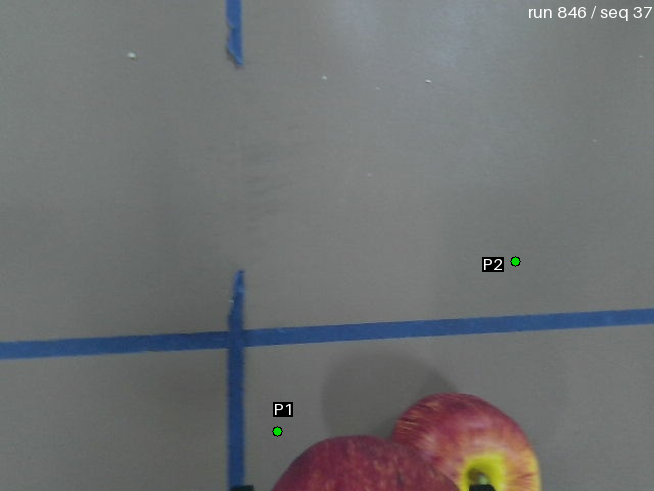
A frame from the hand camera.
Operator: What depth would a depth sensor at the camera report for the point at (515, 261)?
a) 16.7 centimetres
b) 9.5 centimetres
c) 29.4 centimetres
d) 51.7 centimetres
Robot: c) 29.4 centimetres
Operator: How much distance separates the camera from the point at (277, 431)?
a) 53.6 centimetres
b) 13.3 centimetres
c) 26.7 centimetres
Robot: c) 26.7 centimetres
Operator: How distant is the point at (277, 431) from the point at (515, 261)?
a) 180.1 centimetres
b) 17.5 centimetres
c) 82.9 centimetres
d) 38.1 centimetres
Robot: b) 17.5 centimetres
